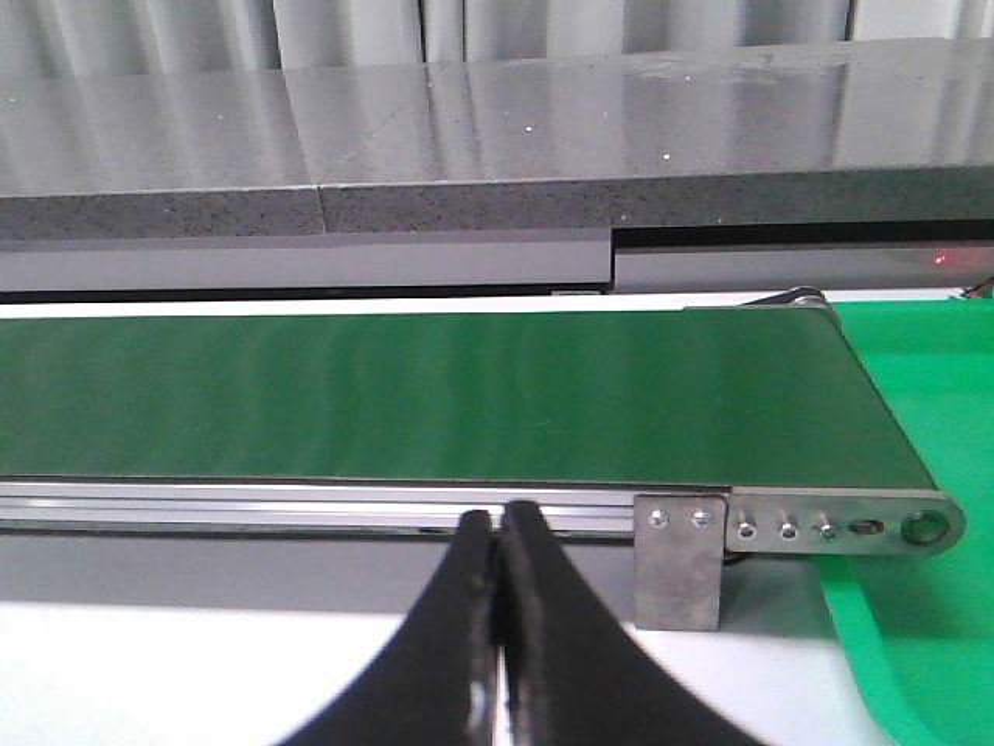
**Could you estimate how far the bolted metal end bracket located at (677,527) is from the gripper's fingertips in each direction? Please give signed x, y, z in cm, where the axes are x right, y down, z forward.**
(6.7, 3.3, 17.3)

